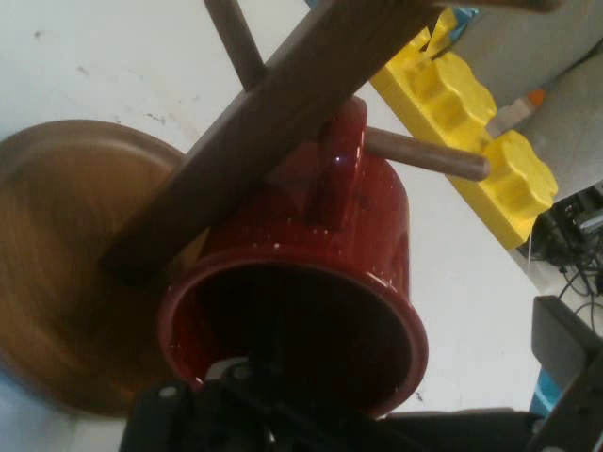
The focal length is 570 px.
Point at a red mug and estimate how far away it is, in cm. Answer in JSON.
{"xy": [337, 214], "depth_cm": 18.3}
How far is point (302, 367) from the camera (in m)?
0.234
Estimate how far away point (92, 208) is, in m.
0.263
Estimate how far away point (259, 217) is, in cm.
19.1
